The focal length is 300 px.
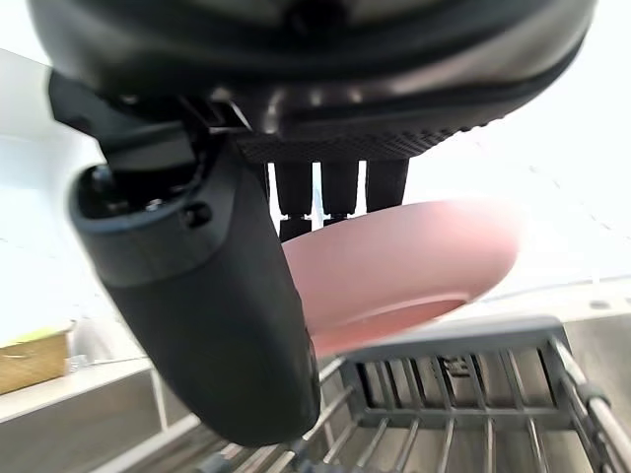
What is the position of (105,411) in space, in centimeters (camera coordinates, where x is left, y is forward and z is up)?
(36.9, 51.0, -29.7)

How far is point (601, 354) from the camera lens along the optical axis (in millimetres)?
214

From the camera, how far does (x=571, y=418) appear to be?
0.209 m

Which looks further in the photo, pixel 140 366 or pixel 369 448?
pixel 140 366

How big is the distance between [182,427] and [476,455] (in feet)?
0.746

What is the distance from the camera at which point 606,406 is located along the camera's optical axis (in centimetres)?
14.2

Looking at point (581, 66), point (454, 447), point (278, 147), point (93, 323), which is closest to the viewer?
point (278, 147)

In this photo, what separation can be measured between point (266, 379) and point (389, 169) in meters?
0.080

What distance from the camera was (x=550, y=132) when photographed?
0.361 meters

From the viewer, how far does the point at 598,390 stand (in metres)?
0.155

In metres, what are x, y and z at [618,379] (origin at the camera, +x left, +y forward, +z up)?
(-0.214, 0.207, -0.100)

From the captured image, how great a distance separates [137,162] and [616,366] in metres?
0.308

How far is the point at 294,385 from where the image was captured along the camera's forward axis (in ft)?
0.228

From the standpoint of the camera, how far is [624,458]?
109mm

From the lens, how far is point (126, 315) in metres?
0.056

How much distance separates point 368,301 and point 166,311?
5.3 centimetres

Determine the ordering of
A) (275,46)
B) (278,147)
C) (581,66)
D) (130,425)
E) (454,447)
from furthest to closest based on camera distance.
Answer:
(130,425), (581,66), (454,447), (278,147), (275,46)

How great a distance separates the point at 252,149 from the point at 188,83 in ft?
0.096

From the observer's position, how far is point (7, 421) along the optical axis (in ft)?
1.328

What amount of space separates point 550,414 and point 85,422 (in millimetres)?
638

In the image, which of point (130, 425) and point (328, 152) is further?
point (130, 425)

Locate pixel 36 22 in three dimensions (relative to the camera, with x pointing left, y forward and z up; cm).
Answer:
(4.2, 4.3, 3.2)
